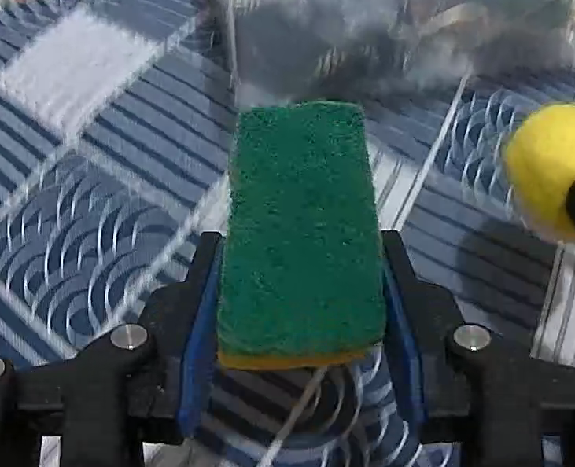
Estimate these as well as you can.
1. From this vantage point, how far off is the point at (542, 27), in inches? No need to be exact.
8 inches
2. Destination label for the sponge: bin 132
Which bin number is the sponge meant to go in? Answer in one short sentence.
The sponge should go in bin 132.
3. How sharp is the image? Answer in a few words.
Somewhat soft and blurry.
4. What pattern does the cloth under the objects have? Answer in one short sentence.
The cloth has a blue and white pattern of stripes and curved lines.
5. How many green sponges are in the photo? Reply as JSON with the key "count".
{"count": 1}
